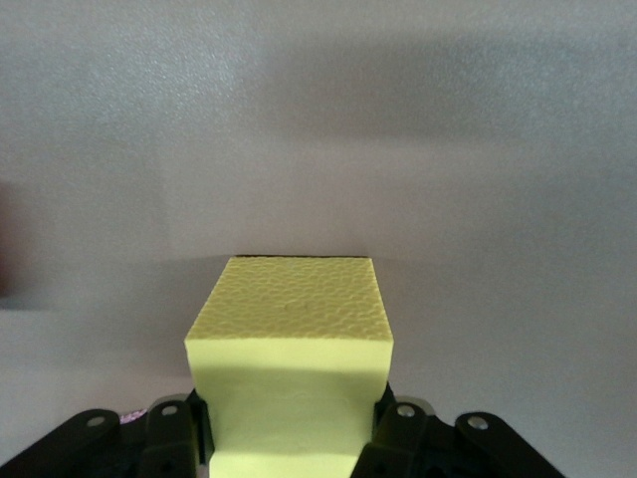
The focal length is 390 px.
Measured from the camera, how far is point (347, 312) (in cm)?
12.4

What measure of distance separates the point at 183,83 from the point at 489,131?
0.117 m

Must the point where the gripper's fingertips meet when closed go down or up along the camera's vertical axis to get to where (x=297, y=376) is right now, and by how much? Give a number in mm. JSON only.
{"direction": "up", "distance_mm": 22}

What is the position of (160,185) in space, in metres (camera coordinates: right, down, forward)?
(-0.066, -0.024, 0.158)

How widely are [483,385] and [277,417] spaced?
12.1 cm

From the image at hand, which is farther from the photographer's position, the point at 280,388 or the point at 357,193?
the point at 357,193

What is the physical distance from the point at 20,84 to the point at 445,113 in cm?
16.0

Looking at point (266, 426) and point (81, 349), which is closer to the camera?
point (266, 426)

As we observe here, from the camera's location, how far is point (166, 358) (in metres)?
0.191

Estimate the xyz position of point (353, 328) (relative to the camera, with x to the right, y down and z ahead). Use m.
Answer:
(0.010, 0.025, 0.116)

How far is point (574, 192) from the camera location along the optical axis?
15.5 centimetres

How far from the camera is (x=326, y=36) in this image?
0.136 meters

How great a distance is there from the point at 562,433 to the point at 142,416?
21.0 centimetres

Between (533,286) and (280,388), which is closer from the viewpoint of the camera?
(280,388)

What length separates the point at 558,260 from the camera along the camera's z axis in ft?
0.544

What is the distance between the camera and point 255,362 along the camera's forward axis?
113mm

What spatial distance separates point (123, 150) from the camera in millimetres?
152

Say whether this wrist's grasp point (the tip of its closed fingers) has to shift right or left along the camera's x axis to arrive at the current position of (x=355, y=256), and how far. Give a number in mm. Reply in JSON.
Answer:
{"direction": "right", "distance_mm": 25}

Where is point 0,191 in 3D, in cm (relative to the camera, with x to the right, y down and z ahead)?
(-13.4, -2.2, 16.0)

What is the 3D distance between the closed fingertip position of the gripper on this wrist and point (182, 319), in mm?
64

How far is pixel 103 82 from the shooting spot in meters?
0.143

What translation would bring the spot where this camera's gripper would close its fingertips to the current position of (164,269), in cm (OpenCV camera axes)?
(-6.0, -5.1, 0.8)

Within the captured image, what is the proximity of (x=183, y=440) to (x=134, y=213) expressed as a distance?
101mm

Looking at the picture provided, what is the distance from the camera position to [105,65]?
0.461ft

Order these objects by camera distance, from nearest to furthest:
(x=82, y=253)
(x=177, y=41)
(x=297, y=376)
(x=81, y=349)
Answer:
(x=297, y=376) → (x=177, y=41) → (x=82, y=253) → (x=81, y=349)

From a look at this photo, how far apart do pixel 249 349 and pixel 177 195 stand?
0.079 m

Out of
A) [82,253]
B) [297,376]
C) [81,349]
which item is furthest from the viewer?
[81,349]
